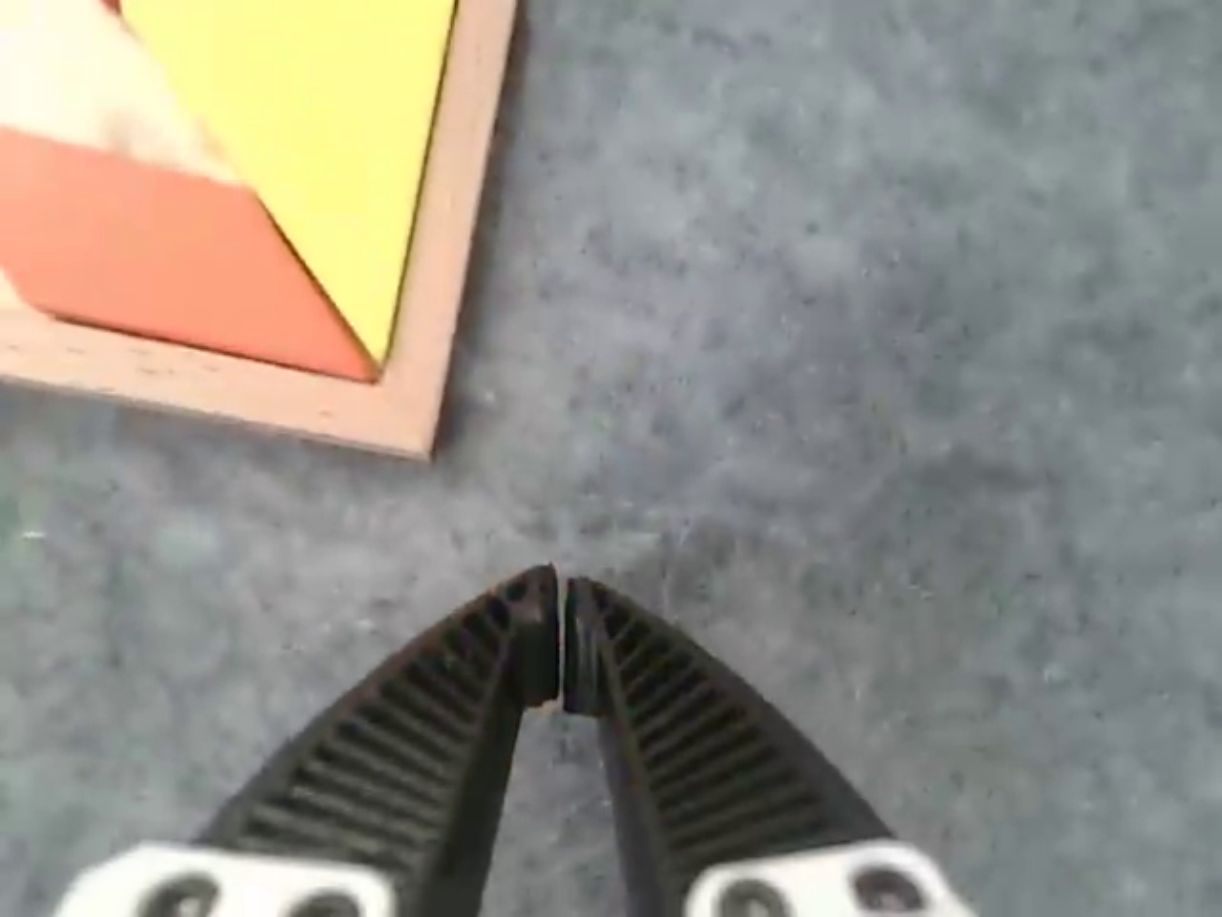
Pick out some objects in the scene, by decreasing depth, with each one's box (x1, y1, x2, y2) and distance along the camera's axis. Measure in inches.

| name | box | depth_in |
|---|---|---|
| yellow triangle puzzle piece | [122, 0, 454, 363] | 5.5 |
| wooden tangram tray | [0, 0, 516, 457] | 5.3 |
| orange puzzle piece | [0, 128, 376, 382] | 5.1 |

